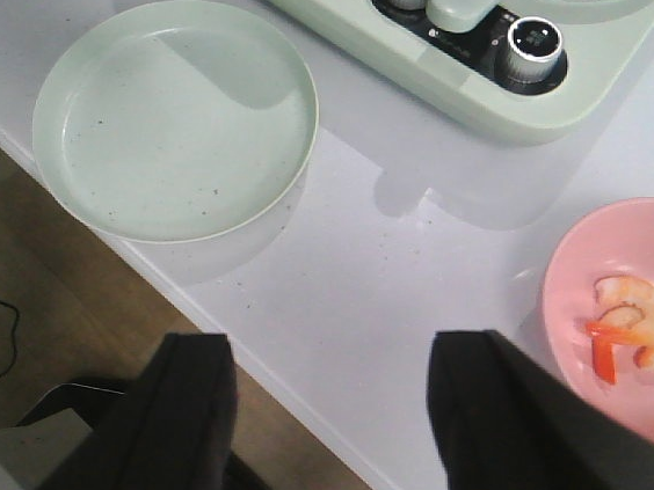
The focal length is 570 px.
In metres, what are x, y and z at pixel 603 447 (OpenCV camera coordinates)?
(0.035, 0.025, 0.074)

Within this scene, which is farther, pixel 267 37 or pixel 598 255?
pixel 267 37

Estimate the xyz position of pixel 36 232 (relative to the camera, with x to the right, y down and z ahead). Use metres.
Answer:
(-0.617, -0.028, 1.213)

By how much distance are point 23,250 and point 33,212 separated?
8.7 cm

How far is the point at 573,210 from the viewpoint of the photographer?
37.7cm

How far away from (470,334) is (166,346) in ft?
0.18

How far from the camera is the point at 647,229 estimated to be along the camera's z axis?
326mm

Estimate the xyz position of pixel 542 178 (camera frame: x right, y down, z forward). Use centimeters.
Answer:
(14.4, -4.4, 38.4)

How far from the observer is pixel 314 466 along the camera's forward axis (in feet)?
3.52

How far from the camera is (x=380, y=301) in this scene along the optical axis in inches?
13.88

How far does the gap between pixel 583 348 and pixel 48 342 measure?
1.07 meters

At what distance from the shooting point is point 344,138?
389mm

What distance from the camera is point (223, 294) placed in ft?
1.15

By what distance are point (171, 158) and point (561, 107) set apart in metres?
0.24

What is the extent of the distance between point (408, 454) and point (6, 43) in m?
0.40

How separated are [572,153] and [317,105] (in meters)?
0.18

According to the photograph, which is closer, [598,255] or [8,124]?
[598,255]

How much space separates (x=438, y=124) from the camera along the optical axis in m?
0.40

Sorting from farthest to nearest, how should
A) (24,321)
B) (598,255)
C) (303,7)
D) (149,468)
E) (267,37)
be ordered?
(24,321)
(267,37)
(303,7)
(598,255)
(149,468)

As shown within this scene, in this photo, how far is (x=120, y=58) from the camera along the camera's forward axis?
0.40 meters

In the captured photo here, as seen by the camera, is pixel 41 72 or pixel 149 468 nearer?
pixel 149 468

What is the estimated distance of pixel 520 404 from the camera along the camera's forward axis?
3.51 inches

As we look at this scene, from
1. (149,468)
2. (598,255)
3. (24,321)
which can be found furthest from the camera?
(24,321)
